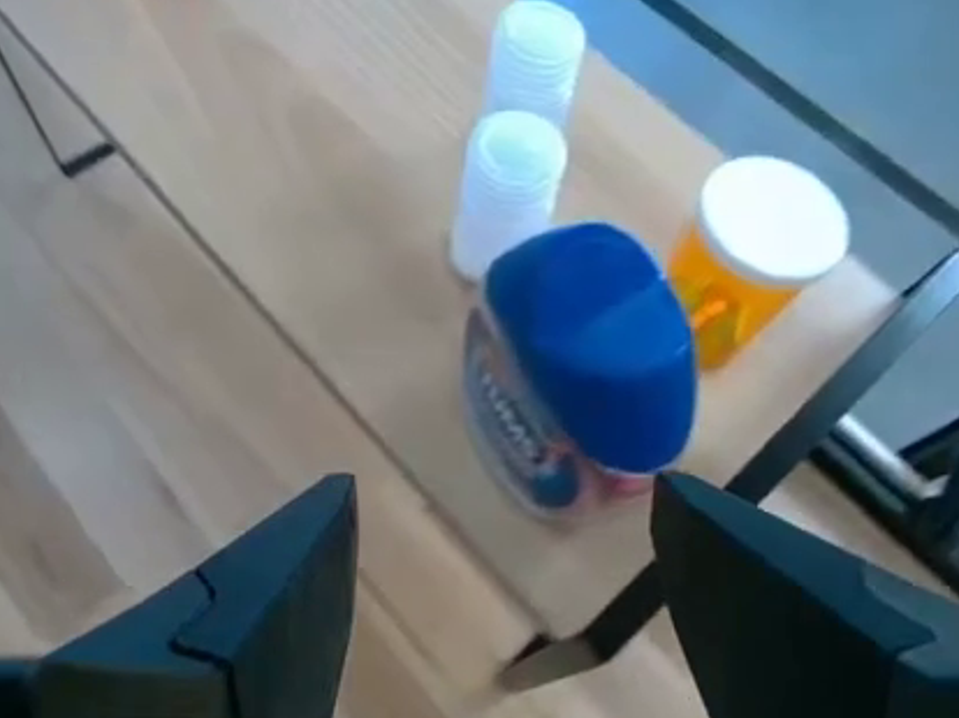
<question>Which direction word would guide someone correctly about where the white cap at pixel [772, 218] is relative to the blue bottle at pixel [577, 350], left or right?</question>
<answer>Right.</answer>
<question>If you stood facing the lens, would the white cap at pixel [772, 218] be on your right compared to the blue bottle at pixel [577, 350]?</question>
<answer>No.</answer>
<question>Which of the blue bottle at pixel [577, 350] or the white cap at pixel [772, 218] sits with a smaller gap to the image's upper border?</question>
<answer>The white cap.</answer>
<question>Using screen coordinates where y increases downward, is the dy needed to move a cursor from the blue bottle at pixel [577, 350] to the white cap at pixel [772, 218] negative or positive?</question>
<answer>Negative.</answer>
